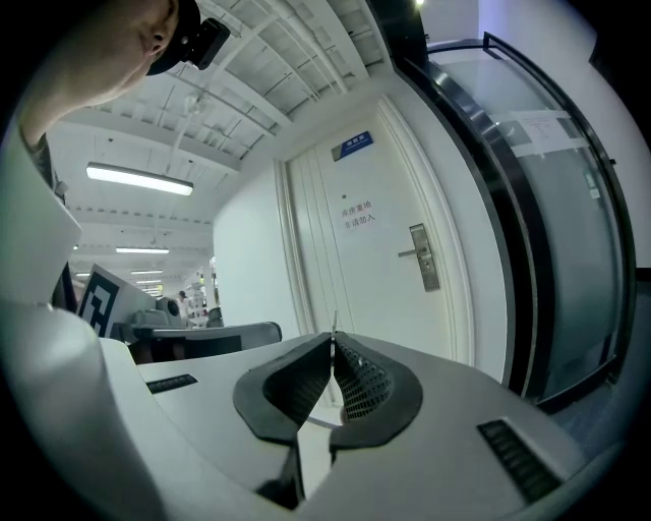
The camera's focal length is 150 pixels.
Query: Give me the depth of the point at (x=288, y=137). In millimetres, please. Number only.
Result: 1156
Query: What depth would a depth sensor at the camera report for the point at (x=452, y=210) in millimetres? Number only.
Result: 582
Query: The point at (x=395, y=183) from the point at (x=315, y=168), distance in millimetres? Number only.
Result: 581
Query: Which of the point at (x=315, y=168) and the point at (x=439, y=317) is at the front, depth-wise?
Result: point at (x=439, y=317)
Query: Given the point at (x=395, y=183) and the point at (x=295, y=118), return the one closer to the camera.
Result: point at (x=395, y=183)
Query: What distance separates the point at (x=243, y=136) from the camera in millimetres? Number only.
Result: 1298
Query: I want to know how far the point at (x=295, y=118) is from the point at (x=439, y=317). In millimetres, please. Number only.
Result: 1906
